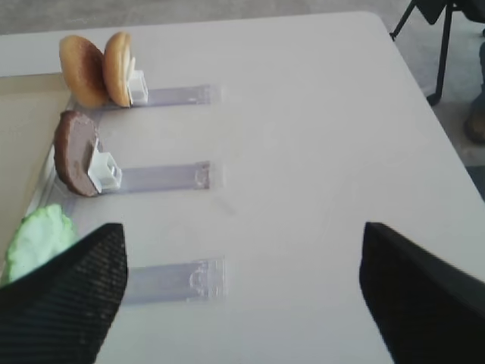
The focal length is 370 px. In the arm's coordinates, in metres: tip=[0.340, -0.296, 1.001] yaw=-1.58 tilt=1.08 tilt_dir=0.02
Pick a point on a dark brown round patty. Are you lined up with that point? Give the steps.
Dark brown round patty: at (76, 132)
Going straight down, the gripper lands: below the image
Offset right in the image ~ -0.172 m
Offset up in the image ~ 0.205 m
Image right, in the arm's axes = (cos(yaw), sin(yaw)) = (cos(-1.58), sin(-1.58)) = (-0.009, -1.000)
Image up, in the arm's axes = (-sin(yaw), cos(yaw)) = (1.000, -0.009)
Move = offset right * image right + offset up * image up = -0.172 * (-0.009, -1.000) + 0.205 * (1.000, -0.009) = (0.207, 0.170) m
New position = tip + move = (0.340, -0.296) + (0.207, 0.170) = (0.547, -0.126) m
Distance to move = sqrt(0.207**2 + 0.170**2) = 0.268 m
Lined up (within 0.02 m)? 0.268 >= 0.02, so no
